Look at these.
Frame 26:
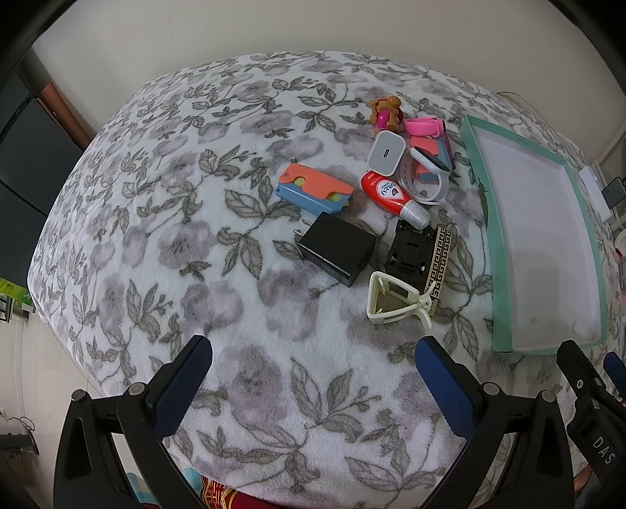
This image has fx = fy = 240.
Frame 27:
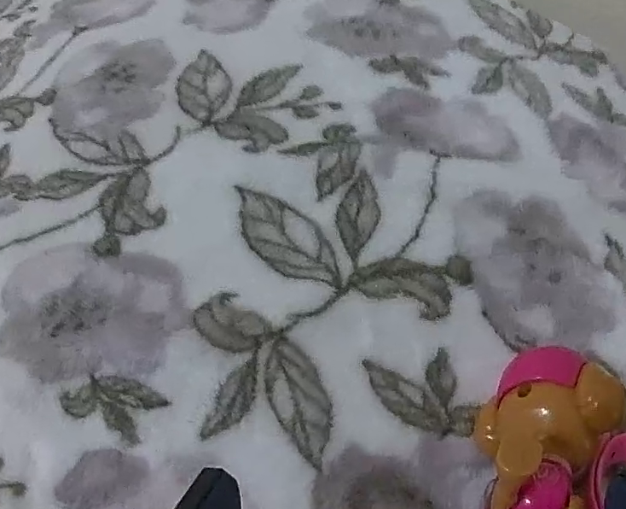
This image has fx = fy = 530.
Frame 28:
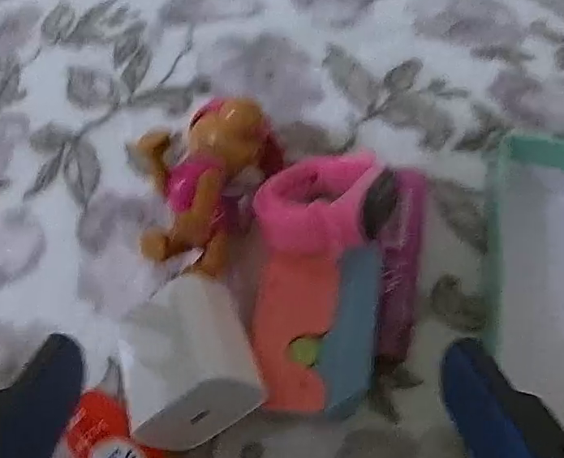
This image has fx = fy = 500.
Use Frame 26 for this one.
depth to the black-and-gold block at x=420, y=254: 17.2 cm
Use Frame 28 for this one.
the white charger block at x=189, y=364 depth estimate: 13.2 cm
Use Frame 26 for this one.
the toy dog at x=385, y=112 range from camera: 21.0 cm
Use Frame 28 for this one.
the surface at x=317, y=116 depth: 23.3 cm
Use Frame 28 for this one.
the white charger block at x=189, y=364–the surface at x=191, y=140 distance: 9.6 cm
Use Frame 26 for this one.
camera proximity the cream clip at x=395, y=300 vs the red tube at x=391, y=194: the cream clip
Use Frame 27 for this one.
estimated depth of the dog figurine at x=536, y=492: 11.4 cm
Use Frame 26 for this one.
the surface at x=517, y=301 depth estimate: 18.1 cm
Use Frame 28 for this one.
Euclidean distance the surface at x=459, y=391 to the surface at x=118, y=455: 10.4 cm
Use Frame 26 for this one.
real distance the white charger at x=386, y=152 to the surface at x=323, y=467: 27.0 cm
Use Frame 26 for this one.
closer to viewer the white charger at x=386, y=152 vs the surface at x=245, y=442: the surface at x=245, y=442
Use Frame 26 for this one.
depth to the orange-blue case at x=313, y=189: 20.2 cm
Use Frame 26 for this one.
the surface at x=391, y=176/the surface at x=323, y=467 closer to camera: the surface at x=323, y=467
